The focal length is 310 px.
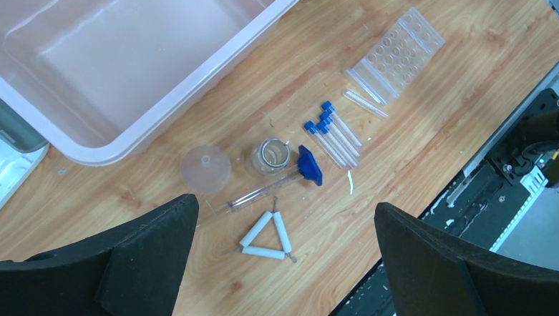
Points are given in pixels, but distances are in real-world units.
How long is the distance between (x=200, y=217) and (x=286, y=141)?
150 mm

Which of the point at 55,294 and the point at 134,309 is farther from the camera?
the point at 134,309

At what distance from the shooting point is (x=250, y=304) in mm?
387

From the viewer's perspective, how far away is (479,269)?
0.068m

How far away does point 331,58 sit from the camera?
459 millimetres

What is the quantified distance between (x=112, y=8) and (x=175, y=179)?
0.231m

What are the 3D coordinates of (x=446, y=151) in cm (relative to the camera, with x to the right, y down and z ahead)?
(26.6, -1.0, 48.3)

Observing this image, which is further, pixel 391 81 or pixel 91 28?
pixel 391 81

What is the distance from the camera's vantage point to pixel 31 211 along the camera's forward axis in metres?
0.348

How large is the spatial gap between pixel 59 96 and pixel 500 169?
2.055 feet

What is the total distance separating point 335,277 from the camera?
0.415 meters

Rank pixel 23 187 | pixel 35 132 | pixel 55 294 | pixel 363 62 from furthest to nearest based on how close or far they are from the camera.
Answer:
pixel 363 62, pixel 23 187, pixel 35 132, pixel 55 294

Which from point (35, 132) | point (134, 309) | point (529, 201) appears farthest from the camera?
point (529, 201)

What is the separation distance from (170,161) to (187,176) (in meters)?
0.028

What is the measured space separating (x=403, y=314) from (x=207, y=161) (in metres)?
0.324

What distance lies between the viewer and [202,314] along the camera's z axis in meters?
0.372

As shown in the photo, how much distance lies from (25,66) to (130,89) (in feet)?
0.335

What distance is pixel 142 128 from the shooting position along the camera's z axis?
24.9 cm

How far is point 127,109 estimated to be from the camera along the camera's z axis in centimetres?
38.3

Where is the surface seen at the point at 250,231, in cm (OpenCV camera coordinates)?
(-3.6, 9.3, 38.8)

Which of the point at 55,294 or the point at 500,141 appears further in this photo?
the point at 500,141

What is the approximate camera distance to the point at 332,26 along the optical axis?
466mm

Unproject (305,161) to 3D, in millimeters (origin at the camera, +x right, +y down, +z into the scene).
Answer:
(33, 5, 385)
